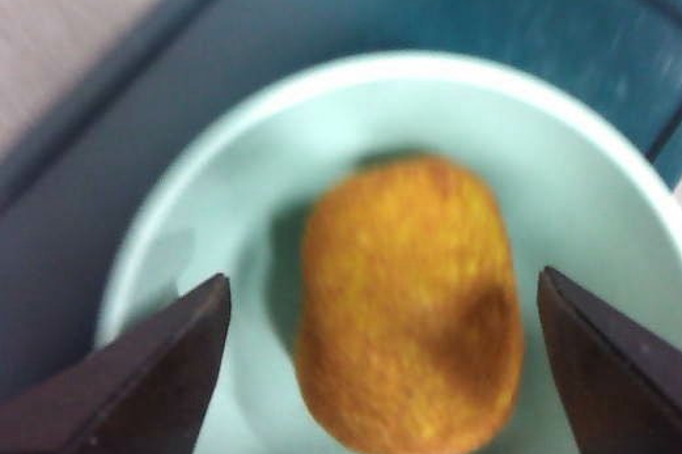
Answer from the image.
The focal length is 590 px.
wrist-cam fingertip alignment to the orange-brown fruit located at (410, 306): 4 mm right, then 7 mm down
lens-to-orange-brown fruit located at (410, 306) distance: 129 mm
